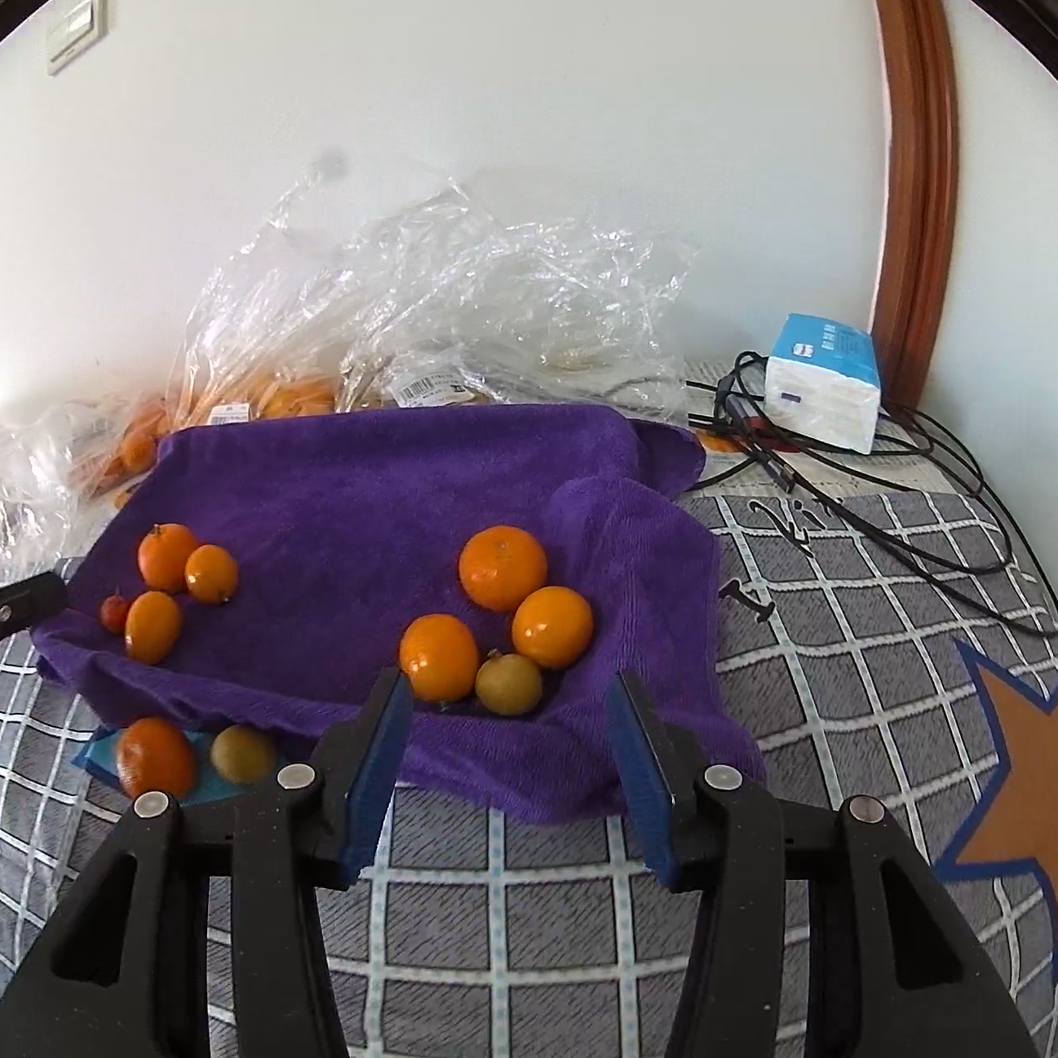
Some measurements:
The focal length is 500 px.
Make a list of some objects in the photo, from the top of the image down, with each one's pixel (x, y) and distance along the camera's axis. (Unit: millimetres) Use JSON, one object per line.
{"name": "clear plastic bag", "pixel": [438, 300], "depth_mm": 344}
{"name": "white blue tissue pack", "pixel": [823, 382], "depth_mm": 285}
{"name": "orange fruit", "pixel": [138, 449], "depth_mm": 371}
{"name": "purple towel", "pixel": [343, 531], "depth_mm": 278}
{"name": "orange fruit", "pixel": [164, 552], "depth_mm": 239}
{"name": "orange fruit", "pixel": [499, 566], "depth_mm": 215}
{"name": "orange fruit", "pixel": [210, 573], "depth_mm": 236}
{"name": "small red fruit", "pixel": [113, 610], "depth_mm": 225}
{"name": "orange fruit", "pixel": [153, 621], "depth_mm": 212}
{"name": "orange fruit", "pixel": [553, 626], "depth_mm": 190}
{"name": "orange fruit", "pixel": [439, 655], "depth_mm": 188}
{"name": "brown round fruit", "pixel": [511, 684], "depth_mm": 181}
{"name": "orange fruit", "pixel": [152, 754], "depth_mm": 160}
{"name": "brown round fruit", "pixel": [241, 754], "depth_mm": 169}

